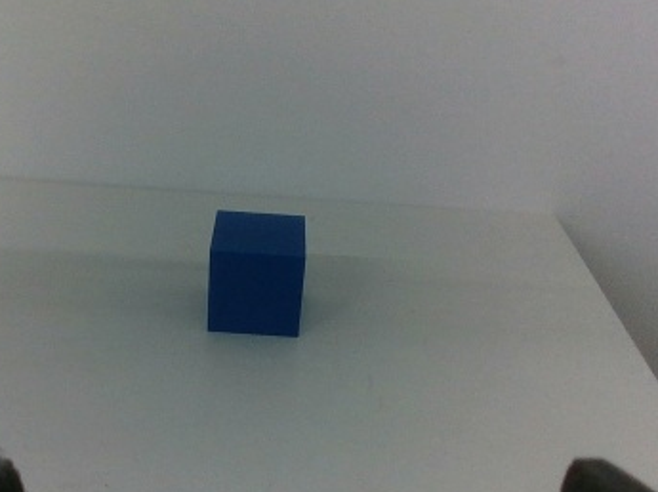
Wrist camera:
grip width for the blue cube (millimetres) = 50
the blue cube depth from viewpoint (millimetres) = 456
